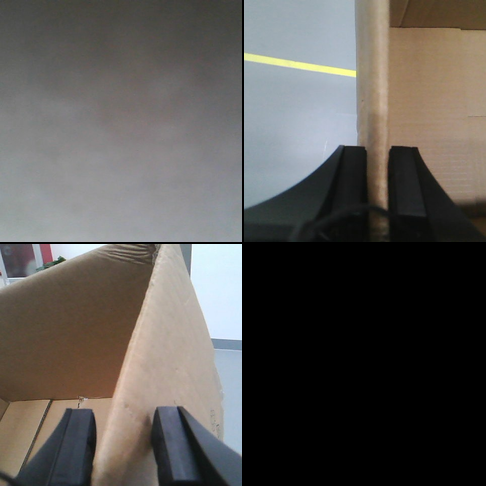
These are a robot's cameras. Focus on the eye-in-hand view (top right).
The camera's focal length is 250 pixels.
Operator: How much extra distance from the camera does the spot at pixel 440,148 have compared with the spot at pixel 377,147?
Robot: Close to 20.6 cm.
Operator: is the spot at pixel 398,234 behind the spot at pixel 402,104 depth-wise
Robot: no
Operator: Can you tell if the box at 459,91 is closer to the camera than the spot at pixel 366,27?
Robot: no
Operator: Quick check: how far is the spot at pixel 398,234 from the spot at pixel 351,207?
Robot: Approximately 1.6 cm.
